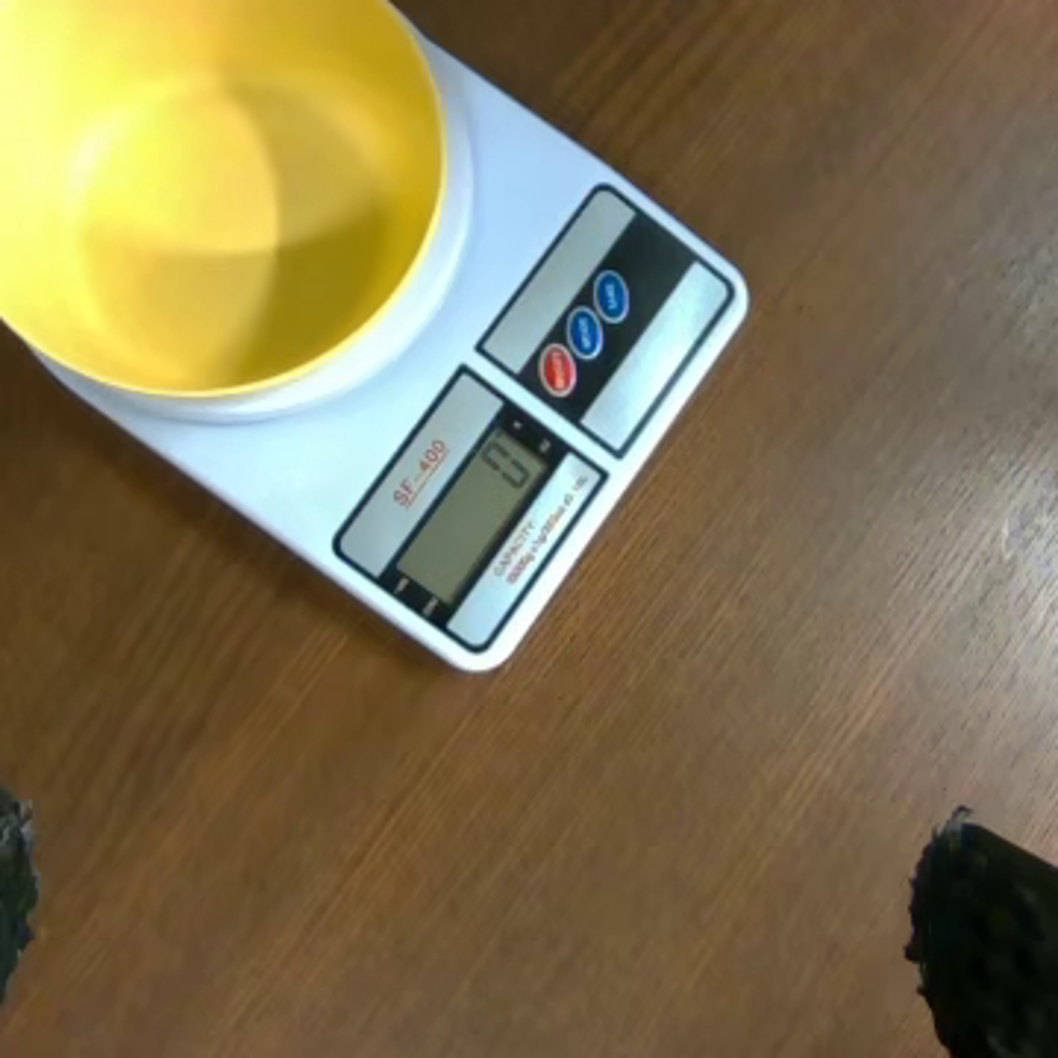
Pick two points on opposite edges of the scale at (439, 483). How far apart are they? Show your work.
Physical size ≈ 15.1 cm
Edge pixels: (264, 527), (552, 129)
Apparent size = √((552 - 264)² + (527 - 129)²) = 491 px
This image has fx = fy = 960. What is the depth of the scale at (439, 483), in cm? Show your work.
Depth = focal length × physical size / apparent size = 960 × 15.1 / 491 = 29.5 cm
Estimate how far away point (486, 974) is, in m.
0.29
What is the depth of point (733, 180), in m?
0.32
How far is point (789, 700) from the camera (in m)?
0.30
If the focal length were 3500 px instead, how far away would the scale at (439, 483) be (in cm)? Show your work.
Depth = focal length × physical size / apparent size = 3500 × 15.1 / 491 = 107.6 cm
